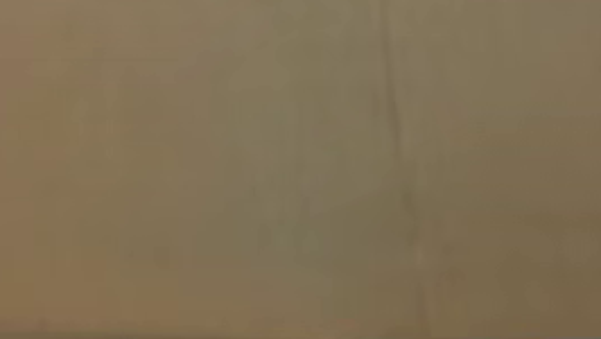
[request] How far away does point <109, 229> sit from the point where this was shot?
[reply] Roughly 837 millimeters.
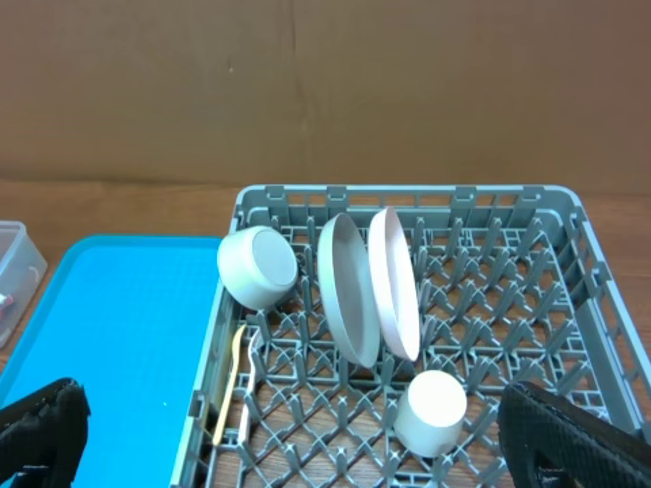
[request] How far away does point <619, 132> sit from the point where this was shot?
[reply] Roughly 677 millimeters.
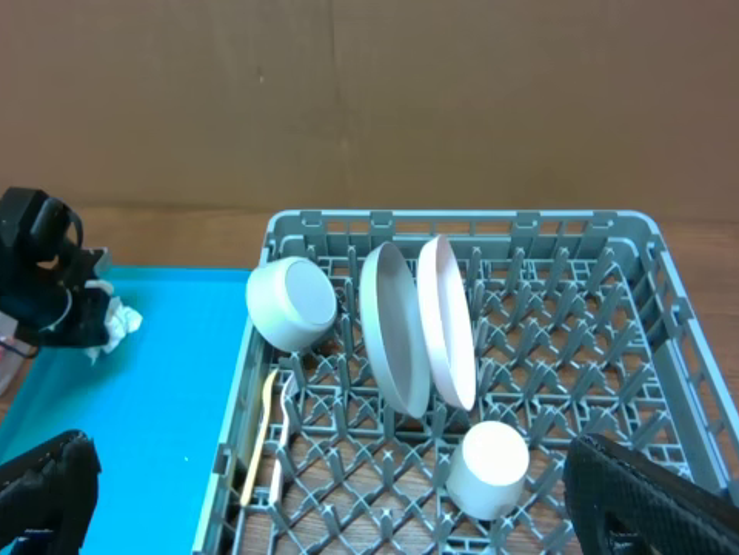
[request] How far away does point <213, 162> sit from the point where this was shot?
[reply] Roughly 761 millimeters.
